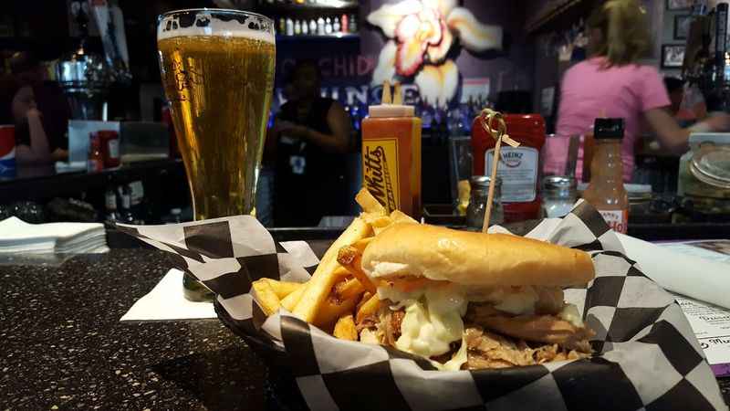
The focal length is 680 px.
The camera sees the glass of beer at (217, 107) at a depth of 592 mm.
The depth of the hot sauce bottle at (392, 155) is 662 mm.
Between the wooden skewer at (497, 155) and pixel (245, 35), the nearer to the camera turns out to be the wooden skewer at (497, 155).
The camera sees the toasted bun at (474, 258) at a depth of 399 mm.
From the viewpoint of this photo, the sandwich at (474, 298) is 435 mm away.
The distance between the lens and pixel (713, 279) is 531 mm.
Relative to the camera, pixel (78, 244) sits at a depth of 754 mm.
